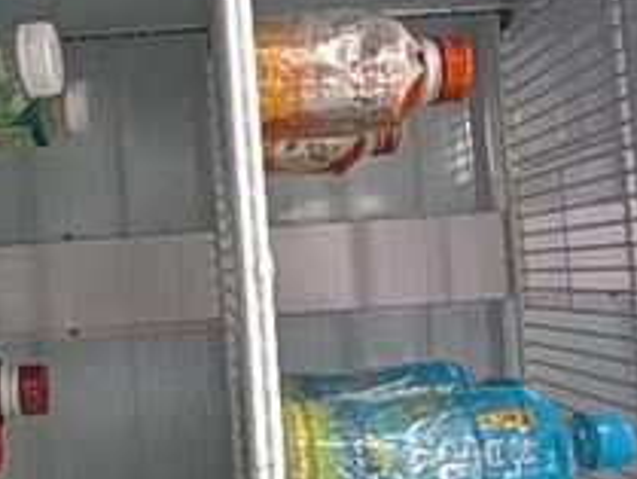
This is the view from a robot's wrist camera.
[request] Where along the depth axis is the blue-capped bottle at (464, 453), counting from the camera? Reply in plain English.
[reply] Roughly 365 mm from the viewpoint.
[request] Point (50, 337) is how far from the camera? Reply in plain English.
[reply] I'd say 605 mm.
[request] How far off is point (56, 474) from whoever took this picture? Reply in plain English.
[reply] About 595 mm.
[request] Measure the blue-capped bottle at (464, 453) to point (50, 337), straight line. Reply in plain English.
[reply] Around 412 mm.
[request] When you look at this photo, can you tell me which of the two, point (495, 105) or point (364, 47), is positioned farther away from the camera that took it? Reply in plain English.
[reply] Probably point (495, 105).
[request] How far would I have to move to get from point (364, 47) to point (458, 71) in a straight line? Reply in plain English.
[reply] About 59 mm, straight-line.
